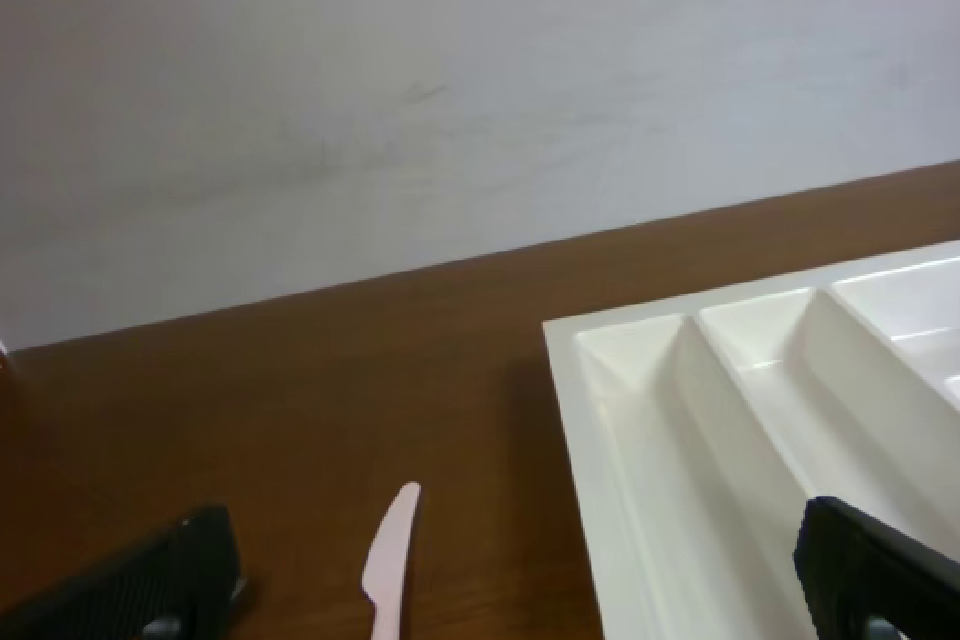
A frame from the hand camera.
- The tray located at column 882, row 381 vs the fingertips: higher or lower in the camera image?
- higher
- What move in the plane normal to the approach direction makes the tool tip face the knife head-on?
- 6.9 centimetres left, 17.6 centimetres down
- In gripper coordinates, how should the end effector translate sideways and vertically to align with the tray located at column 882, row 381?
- 19.2 centimetres right, 9.3 centimetres down
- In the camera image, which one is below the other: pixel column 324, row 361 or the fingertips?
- the fingertips
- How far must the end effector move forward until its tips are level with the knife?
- ~14.0 centimetres
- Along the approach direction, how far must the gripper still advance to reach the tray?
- ~19.6 centimetres
